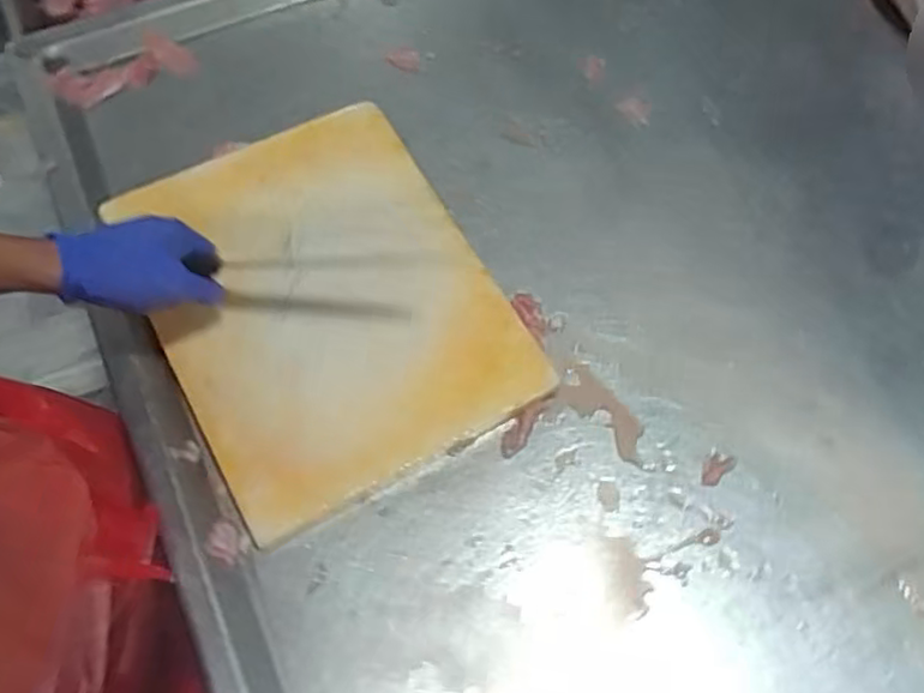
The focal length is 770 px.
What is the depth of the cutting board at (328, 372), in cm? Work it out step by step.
Edges: (248, 144), (414, 474)
Actual size ≈ 34.8 cm
Size in the image = sqrt((414 - 248)^2 + (474 - 144)^2) = 369 px
Depth = focal length * actual size / size in the image = 770 * 34.8 / 369 = 72.6 cm
